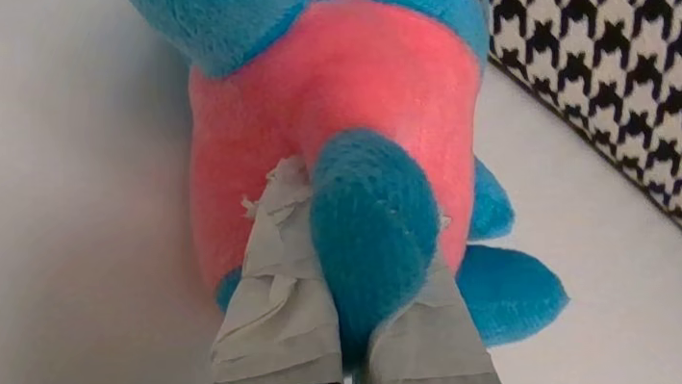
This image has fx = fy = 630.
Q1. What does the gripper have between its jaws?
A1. It has a rounded blue part of a plush toy between its jaws.

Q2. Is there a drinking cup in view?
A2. No, there isn't.

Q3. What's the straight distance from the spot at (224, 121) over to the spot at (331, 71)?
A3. Roughly 0.028 m

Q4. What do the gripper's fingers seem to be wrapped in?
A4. They seem to be wrapped in wrinkled, pale grey tape.

